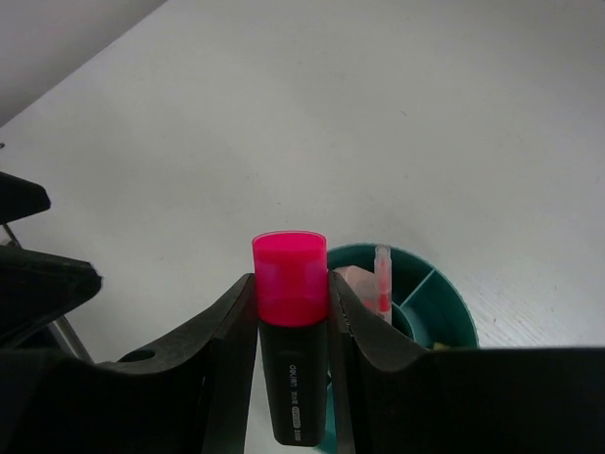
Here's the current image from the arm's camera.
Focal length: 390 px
does the camera sit more than 30cm from the pink-capped marker near [290, 277] No.
how far the teal organizer near [460, 317] from the pink-capped marker near [290, 277]
Answer in centimeters. Roughly is fine. 19cm.
Please report the distance between the lens and the teal organizer near [460, 317]. Answer in centimeters. Roughly is fine. 27cm.
What is the depth value of the spot at pixel [78, 427], in centimeters? Roughly is fine. 4cm.
What is the depth value of the spot at pixel [587, 145], in centimeters? Roughly is fine. 39cm.
